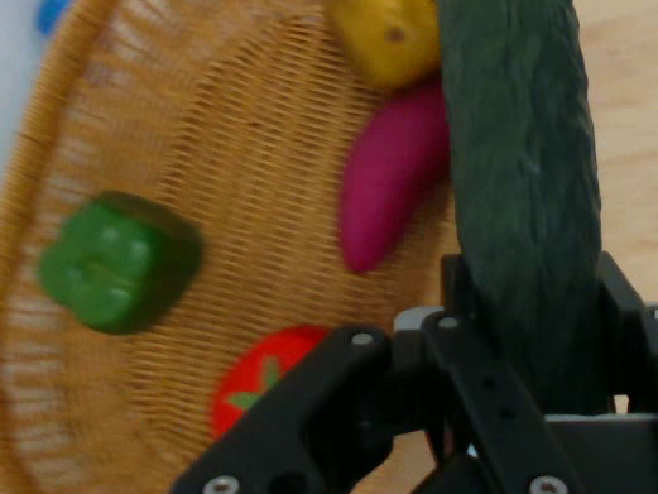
**Question:** Determine the physical width of the pepper at (x=118, y=262). In centimetres, please. Number only.
**Answer:** 7.3

**Question:** How far is the pepper at (x=118, y=262) to the basket at (x=191, y=121)? In centimetres, please. Number only.
**Answer:** 11.9

**Question:** When you look at this picture and think about how far things are from the camera, which would you say is nearer, the cucumber at (x=518, y=148) or the basket at (x=191, y=121)?
**Answer:** cucumber

